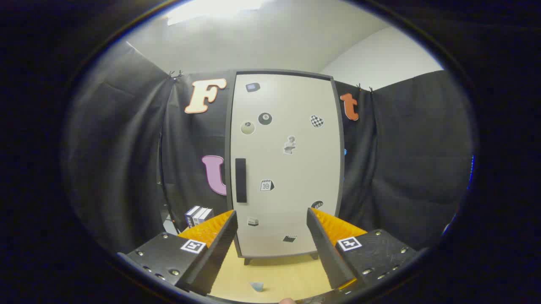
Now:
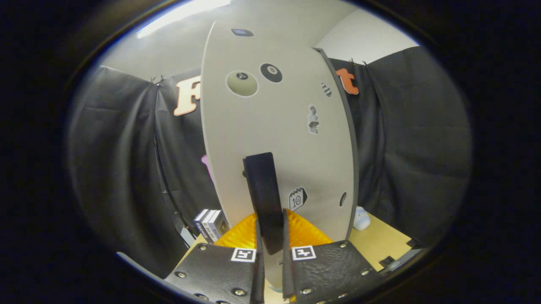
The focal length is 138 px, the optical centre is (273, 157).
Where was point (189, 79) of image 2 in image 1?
[206, 81]
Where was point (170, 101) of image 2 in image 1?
[183, 97]
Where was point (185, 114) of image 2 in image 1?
[195, 113]
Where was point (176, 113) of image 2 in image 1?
[186, 110]
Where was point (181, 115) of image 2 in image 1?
[191, 113]
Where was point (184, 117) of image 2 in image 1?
[193, 116]
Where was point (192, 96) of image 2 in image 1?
[206, 98]
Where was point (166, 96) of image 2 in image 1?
[180, 92]
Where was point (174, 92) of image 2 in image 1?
[189, 90]
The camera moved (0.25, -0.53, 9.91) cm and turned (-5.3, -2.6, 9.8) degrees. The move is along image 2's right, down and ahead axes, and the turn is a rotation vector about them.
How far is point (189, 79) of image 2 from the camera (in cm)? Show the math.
Same point in image 1: (206, 81)
Lens distortion: too large to triangulate
Estimated depth ≈ 64.8 cm
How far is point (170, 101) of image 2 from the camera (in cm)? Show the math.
Same point in image 1: (183, 97)
Lens distortion: too large to triangulate
Estimated depth ≈ 65.7 cm
